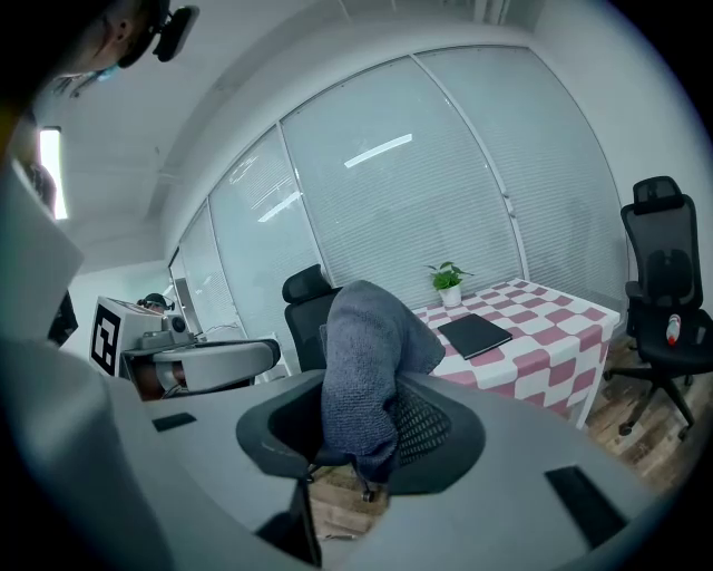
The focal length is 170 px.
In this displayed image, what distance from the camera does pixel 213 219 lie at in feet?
4.460

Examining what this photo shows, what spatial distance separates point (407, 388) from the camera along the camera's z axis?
80mm

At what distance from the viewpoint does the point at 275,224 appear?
1.104 metres

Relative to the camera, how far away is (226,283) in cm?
141.1

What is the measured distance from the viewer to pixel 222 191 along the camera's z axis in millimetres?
1257

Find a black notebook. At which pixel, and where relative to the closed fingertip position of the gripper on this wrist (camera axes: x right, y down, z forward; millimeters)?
(476, 335), offset (353, 94, 317)

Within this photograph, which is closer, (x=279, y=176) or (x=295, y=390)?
(x=295, y=390)

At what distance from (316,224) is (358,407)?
1078 mm

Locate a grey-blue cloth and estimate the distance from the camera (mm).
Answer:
(362, 369), 84 mm

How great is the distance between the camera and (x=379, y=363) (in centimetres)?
8.9

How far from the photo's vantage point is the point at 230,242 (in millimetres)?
1309

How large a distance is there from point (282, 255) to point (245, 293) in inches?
23.24

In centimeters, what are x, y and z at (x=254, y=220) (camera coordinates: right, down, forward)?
(-82.9, -51.7, 116.6)

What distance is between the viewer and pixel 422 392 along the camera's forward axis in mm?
71

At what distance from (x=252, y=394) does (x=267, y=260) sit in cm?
131.4

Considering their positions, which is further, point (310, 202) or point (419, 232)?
point (310, 202)

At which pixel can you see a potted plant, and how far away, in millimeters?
(448, 278), 710 millimeters

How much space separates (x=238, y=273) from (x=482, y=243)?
1.823 m

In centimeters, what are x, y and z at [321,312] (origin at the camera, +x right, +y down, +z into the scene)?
(-21.7, 16.2, 95.9)
